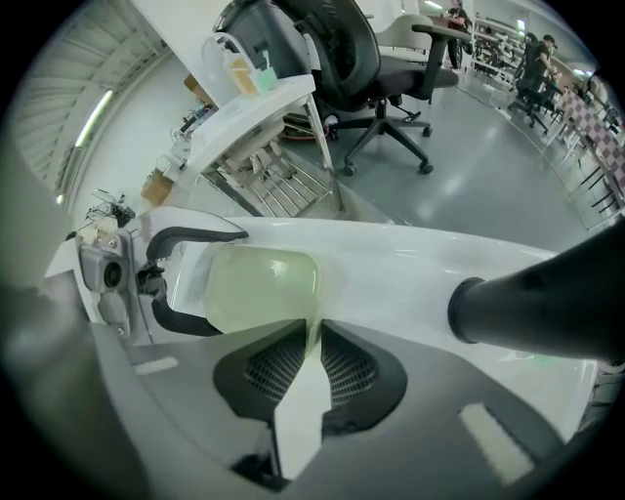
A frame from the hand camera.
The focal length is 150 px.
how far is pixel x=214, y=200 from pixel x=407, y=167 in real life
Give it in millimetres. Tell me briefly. Somewhere around 2118 millimetres.
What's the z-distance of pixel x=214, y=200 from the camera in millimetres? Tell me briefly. Roughly 1689 millimetres.
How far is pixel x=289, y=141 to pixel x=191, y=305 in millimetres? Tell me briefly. They're about 1256 millimetres apart.
